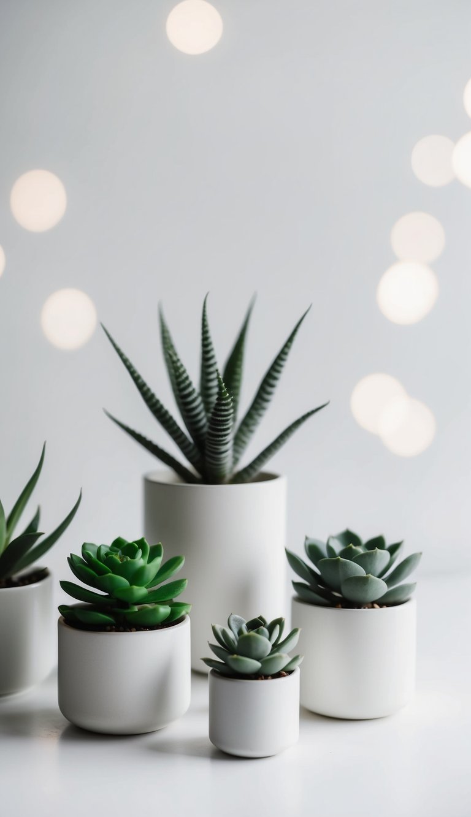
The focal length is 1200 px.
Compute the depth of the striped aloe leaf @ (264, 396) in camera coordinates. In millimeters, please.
858

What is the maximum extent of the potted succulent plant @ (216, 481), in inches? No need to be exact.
10

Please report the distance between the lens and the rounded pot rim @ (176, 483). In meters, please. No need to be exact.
0.85

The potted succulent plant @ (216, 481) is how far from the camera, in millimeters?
853

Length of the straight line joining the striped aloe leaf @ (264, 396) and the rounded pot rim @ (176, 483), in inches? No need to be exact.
3

